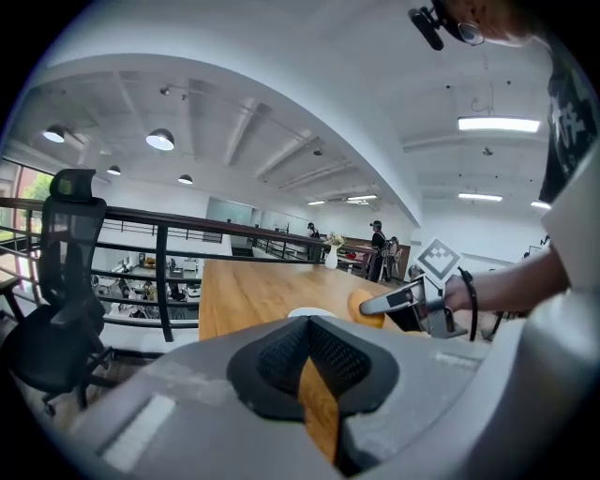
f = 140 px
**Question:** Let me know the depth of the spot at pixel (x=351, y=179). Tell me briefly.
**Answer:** The camera is 4.66 metres from the spot at pixel (x=351, y=179).

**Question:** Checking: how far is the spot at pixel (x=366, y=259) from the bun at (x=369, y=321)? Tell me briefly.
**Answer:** Around 2.40 metres, point to point.

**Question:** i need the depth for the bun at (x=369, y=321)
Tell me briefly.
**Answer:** I'd say 0.22 metres.

